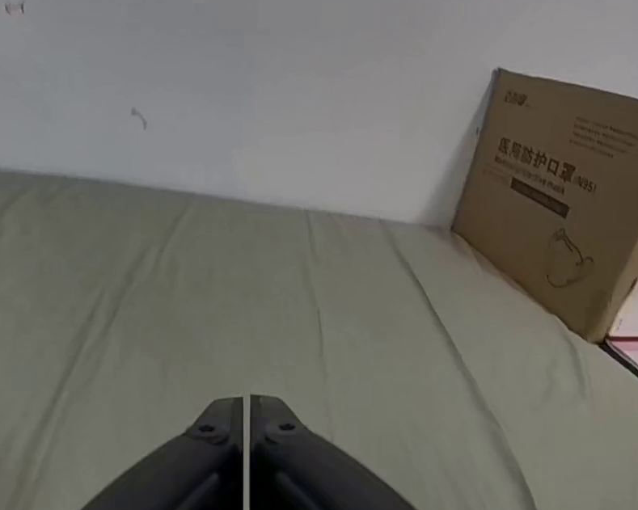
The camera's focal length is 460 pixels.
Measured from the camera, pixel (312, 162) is 115.4 cm away.
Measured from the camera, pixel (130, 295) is 59.7 cm away.
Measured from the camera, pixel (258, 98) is 103.9 cm away.
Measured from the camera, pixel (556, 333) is 85.5 cm away.
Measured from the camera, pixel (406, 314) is 76.9 cm away.
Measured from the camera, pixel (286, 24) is 98.2 cm away.
